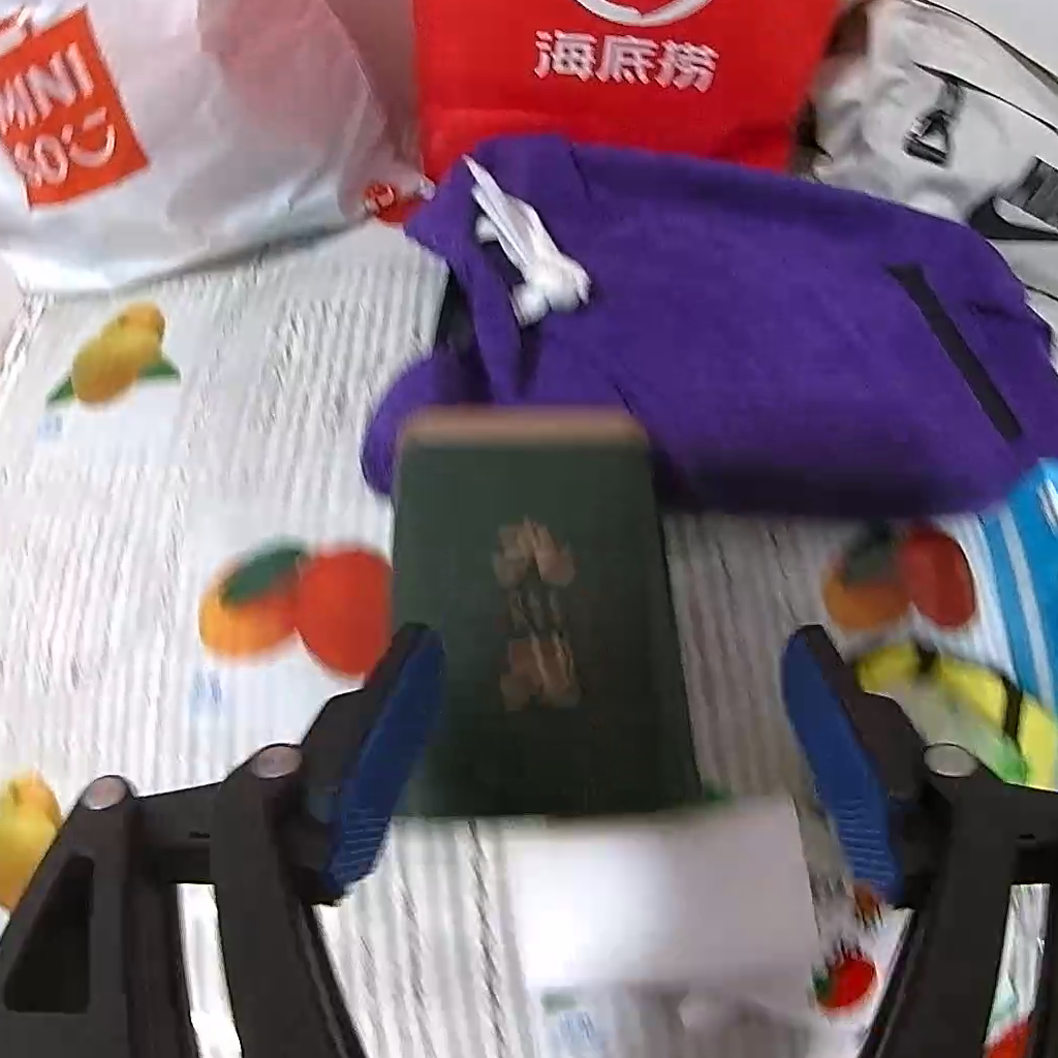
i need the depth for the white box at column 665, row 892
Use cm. 14.0 centimetres
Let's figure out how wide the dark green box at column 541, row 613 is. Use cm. 7.6 centimetres
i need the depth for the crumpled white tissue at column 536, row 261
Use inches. 11.3 inches
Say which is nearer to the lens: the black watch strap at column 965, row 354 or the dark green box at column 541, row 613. the dark green box
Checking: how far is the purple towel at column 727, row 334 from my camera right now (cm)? 30.9 centimetres
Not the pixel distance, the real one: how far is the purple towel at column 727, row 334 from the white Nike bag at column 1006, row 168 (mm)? 251 millimetres
